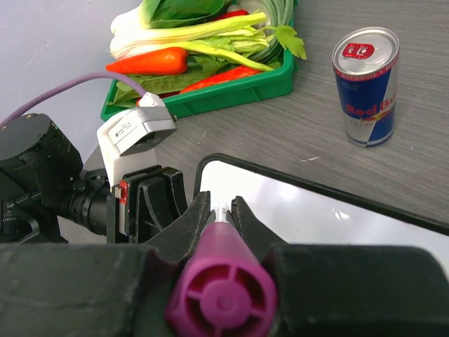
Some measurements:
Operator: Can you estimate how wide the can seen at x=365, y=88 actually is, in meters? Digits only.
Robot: 0.049
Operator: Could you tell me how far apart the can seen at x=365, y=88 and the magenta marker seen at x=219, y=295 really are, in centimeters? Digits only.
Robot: 23.5
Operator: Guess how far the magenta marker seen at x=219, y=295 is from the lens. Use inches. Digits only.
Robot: 1.9
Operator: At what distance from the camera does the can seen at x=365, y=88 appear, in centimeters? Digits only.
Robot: 23.0
